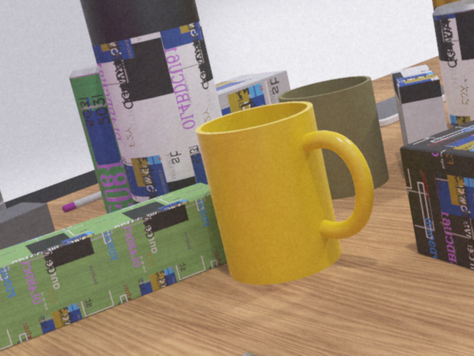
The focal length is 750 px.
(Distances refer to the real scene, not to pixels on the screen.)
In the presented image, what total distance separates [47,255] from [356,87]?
253 mm

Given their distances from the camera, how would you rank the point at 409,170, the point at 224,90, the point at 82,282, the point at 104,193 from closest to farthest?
the point at 409,170
the point at 82,282
the point at 104,193
the point at 224,90

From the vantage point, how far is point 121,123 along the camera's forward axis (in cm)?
50.4

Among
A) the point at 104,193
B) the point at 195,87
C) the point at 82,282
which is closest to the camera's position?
the point at 82,282

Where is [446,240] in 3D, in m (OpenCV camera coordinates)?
(0.112, 0.033, 0.399)

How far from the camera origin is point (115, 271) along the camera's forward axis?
1.470 ft

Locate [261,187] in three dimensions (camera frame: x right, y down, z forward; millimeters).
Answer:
(14, 5, 415)

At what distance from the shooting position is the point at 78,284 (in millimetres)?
439

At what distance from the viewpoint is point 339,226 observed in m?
0.422

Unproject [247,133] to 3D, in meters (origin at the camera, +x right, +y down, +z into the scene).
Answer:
(0.006, -0.024, 0.408)

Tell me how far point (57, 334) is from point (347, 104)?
25.9 centimetres

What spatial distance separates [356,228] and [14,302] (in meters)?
0.197

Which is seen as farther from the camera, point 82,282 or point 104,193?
point 104,193

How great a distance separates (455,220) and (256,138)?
113 mm

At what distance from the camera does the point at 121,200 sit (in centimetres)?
57.1

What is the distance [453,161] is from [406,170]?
0.129 ft

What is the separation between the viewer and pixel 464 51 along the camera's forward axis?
0.642 meters

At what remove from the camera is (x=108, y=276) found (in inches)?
17.58

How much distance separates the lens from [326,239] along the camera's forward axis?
1.427ft

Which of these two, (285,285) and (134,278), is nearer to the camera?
(285,285)

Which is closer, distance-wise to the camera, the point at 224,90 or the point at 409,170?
the point at 409,170

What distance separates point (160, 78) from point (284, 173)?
0.121 meters

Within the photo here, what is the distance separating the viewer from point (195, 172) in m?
0.502
